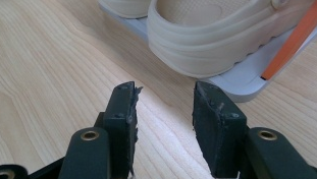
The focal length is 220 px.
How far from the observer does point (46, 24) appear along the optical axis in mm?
291

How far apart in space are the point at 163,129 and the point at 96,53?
0.399 feet

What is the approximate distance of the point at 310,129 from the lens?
0.177 meters

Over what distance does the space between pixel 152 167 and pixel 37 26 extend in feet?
0.801

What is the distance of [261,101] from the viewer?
0.638ft

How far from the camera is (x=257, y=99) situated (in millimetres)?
195

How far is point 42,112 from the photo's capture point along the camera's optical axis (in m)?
0.214

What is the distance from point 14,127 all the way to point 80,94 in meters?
0.071

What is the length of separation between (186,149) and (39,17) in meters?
0.271

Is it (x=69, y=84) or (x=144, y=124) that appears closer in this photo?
(x=144, y=124)

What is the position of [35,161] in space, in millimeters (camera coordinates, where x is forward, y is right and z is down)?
(188, -108, 63)

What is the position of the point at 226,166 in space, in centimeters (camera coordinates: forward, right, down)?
(8.0, 2.4, 2.7)

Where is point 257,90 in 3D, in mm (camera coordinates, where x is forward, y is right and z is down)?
(187, 81, 0)

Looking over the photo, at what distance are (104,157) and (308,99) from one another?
0.191 meters

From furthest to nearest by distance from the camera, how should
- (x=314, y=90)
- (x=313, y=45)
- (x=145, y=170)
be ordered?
(x=313, y=45), (x=314, y=90), (x=145, y=170)

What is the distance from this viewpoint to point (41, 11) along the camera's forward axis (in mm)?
308

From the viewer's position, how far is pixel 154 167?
17.4 cm

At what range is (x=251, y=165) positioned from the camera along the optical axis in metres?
0.071

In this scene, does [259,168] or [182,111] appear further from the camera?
[182,111]

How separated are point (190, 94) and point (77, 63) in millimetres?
130

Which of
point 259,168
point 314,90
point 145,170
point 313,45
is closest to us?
point 259,168

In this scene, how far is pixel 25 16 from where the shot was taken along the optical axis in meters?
0.306

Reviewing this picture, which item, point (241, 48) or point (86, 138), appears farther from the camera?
point (241, 48)
